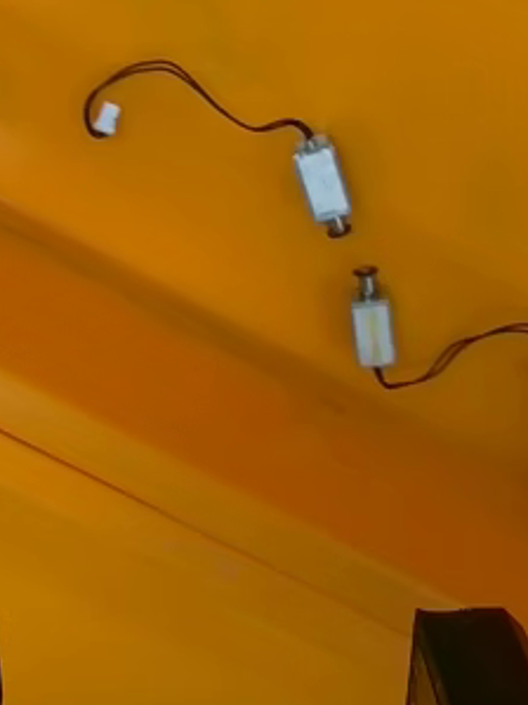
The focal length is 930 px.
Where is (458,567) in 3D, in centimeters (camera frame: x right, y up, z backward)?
(5.0, -5.4, -25.2)

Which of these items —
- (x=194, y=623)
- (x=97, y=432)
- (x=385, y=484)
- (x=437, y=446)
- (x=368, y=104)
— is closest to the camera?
(x=97, y=432)

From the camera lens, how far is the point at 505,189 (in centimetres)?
25.3

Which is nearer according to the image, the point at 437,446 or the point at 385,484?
the point at 385,484

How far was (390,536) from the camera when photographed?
0.807ft

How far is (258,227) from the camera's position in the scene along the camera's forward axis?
26.1 cm

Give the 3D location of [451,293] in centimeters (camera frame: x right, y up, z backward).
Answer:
(5.4, 1.7, -26.9)

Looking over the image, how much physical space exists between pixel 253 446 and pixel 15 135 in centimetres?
10.7

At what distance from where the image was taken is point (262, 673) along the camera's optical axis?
346 millimetres

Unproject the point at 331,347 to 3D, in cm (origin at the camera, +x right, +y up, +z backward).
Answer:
(2.0, 0.2, -28.0)

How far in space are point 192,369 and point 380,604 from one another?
76mm

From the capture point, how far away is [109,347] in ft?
0.797

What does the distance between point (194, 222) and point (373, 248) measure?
0.168 ft

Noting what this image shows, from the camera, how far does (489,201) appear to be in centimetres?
25.5

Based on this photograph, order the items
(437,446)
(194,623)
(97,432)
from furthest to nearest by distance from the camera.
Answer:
(194,623)
(437,446)
(97,432)

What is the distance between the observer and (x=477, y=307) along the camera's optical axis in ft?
0.890

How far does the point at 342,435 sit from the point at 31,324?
0.094m

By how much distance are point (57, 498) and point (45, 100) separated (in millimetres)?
105

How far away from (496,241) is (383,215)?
0.032 meters

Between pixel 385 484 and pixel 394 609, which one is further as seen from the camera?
pixel 385 484

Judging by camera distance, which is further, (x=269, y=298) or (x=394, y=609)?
(x=269, y=298)

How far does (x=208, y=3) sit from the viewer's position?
0.756ft

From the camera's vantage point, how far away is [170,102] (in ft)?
0.800
